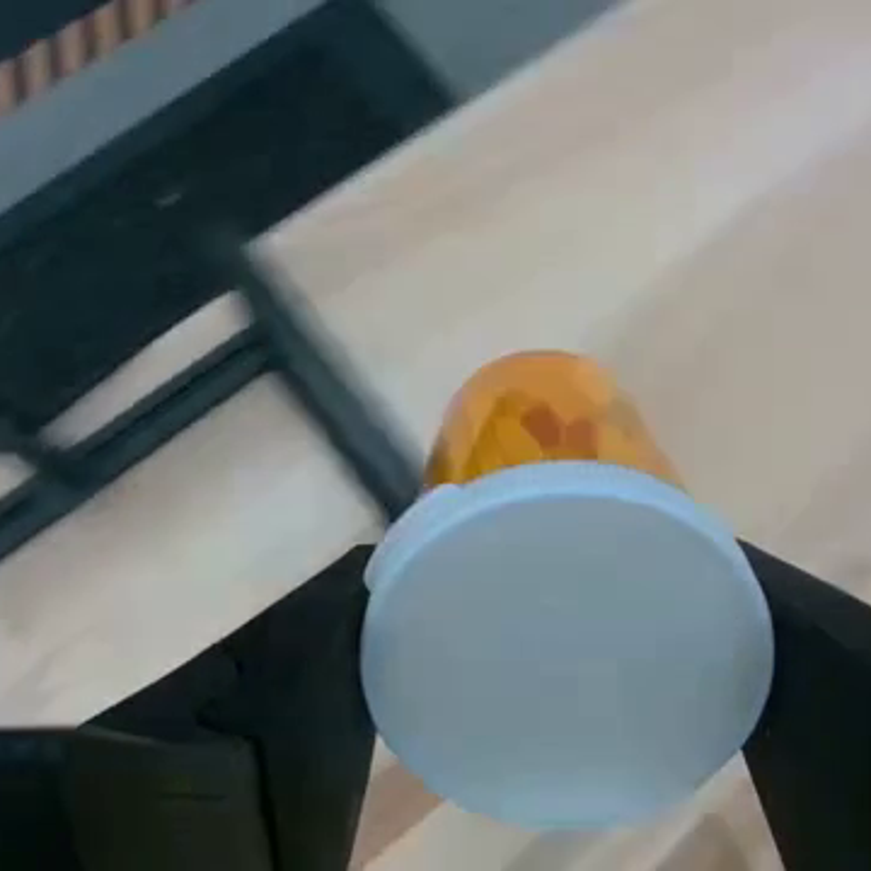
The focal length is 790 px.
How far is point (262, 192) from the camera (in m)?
0.699
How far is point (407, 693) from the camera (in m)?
0.084
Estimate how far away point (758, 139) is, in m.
0.292
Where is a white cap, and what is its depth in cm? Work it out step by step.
Pixel: (567, 649)
Edges: (364, 644), (770, 644)
Size in the image = 770 - 364 = 406 px
Actual size: about 4.4 cm
Distance = focal length * actual size / size in the image = 790 * 4.4 / 406 = 8.6 cm
